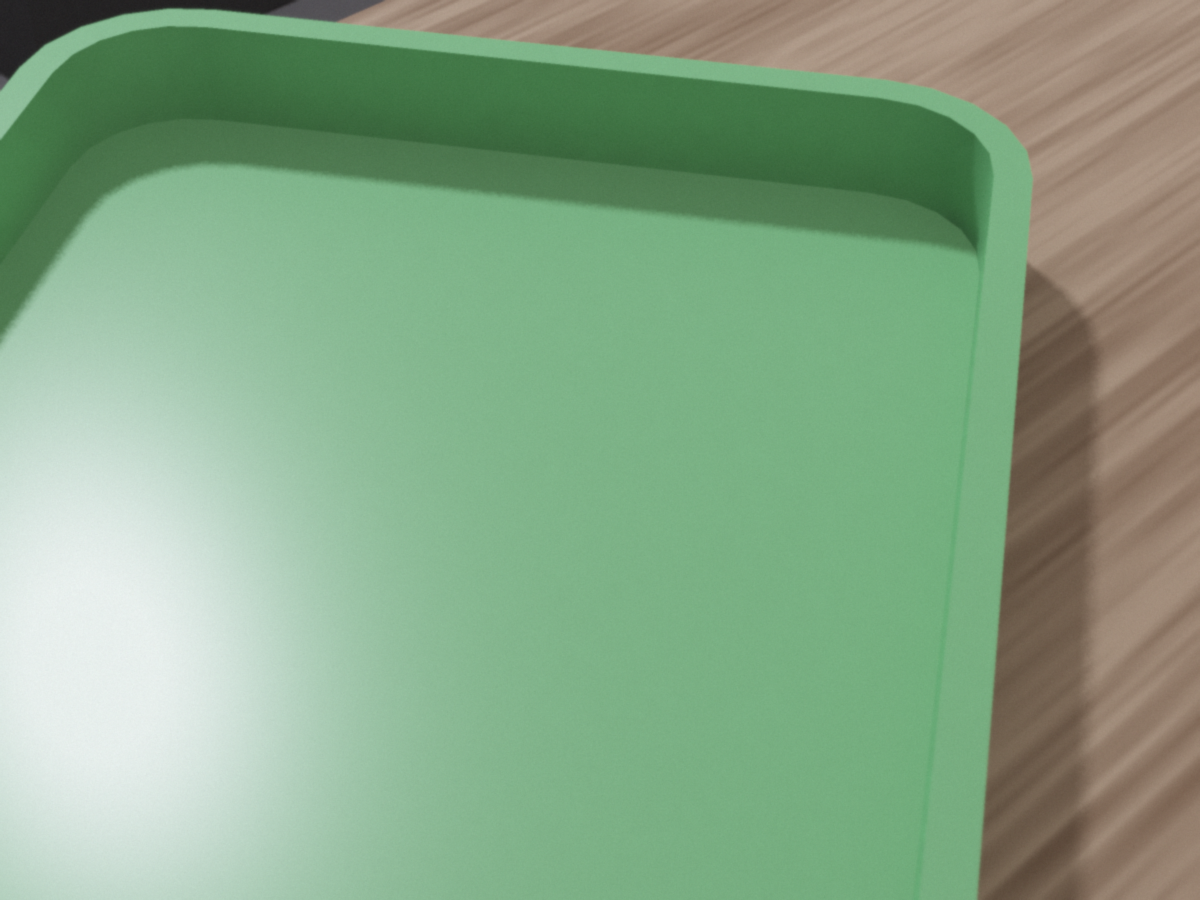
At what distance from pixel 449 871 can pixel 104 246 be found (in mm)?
186

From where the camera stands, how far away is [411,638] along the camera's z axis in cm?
36.1

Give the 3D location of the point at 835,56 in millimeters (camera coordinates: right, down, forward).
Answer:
(58, -97, 518)

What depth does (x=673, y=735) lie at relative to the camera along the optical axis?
1.130ft

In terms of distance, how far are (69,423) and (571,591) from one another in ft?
0.35

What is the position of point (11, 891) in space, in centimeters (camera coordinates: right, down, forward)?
(-9.0, 6.7, 32.0)

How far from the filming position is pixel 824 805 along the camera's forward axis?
333mm

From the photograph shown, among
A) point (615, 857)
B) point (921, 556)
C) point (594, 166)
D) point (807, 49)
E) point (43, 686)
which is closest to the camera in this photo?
point (615, 857)

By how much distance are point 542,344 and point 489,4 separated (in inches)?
5.78

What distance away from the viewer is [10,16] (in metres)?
1.98

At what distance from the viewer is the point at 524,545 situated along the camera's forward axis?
379 millimetres

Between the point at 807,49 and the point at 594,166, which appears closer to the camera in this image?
the point at 594,166

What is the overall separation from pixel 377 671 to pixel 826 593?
8.0 centimetres

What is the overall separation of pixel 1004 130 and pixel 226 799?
0.713 feet

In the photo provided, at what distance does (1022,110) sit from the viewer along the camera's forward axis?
1.636 ft

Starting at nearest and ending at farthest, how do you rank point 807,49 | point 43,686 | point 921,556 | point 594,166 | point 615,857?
1. point 615,857
2. point 43,686
3. point 921,556
4. point 594,166
5. point 807,49

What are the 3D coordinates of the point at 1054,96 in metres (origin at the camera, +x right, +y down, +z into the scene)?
(0.109, -0.085, 0.504)

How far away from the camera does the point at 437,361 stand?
42.0 centimetres

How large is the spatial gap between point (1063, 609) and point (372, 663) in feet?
0.40

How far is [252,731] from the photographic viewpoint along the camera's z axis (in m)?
0.34

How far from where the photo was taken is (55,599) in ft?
1.21

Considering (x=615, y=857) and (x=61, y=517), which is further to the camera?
(x=61, y=517)

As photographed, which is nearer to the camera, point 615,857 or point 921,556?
point 615,857
